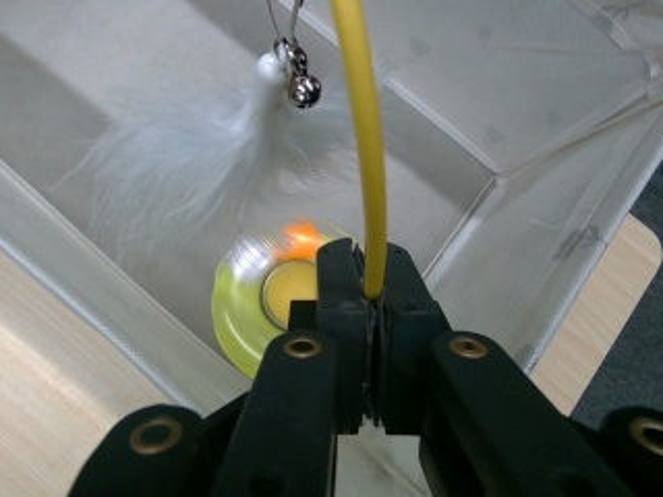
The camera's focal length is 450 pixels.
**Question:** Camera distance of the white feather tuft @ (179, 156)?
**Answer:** In camera coordinates, the white feather tuft @ (179, 156) has a depth of 36.4 cm.

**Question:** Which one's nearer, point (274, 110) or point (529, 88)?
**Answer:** Between point (274, 110) and point (529, 88), the one closer to the camera is point (529, 88).

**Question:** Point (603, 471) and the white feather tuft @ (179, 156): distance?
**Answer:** The white feather tuft @ (179, 156) lies at a distance from point (603, 471) of about 36.4 cm.

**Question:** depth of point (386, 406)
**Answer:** Seen from the camera, point (386, 406) lies at a depth of 8.4 cm.

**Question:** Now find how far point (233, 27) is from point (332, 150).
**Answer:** Point (233, 27) lies at a distance from point (332, 150) of about 14.2 cm.

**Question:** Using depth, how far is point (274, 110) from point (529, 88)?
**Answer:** The Euclidean distance from point (274, 110) to point (529, 88) measures 18.9 cm.

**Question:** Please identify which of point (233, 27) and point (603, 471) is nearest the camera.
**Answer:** Comparing point (233, 27) with point (603, 471), the nearer to the camera is point (603, 471).

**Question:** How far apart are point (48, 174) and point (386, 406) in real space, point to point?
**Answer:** The segment joining point (48, 174) and point (386, 406) has a length of 36.2 cm.

